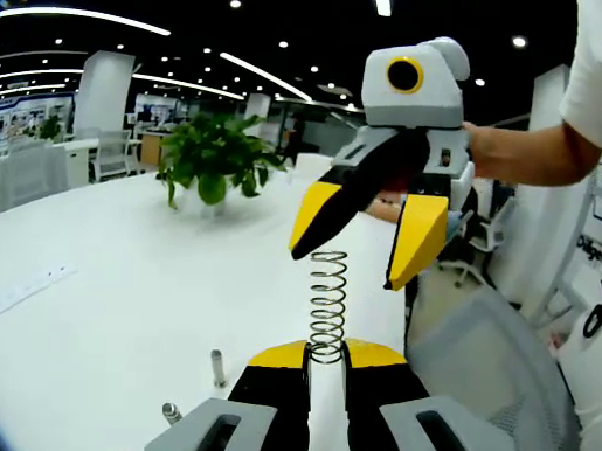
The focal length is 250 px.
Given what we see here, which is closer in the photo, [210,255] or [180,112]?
[210,255]

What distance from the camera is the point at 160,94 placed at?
4902mm

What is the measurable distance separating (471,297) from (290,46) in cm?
491.5

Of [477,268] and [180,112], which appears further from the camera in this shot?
[180,112]

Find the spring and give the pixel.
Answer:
(329,298)

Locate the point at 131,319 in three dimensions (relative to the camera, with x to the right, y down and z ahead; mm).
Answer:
(-257, 138, 288)

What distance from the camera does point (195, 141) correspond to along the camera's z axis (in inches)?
22.82

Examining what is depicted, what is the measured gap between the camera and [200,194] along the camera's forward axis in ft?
1.964

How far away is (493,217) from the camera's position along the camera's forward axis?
6.104ft

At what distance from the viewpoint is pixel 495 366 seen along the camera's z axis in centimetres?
18.3

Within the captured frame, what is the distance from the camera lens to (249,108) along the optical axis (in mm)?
5573

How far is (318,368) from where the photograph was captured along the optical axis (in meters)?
0.288

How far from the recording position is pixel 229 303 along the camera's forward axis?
15.11 inches

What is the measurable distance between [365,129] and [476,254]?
2.810m

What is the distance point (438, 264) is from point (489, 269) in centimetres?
64.1

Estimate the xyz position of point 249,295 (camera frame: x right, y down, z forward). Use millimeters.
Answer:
(-91, 120, 414)

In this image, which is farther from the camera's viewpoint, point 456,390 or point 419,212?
point 456,390

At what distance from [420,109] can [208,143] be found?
0.549 meters
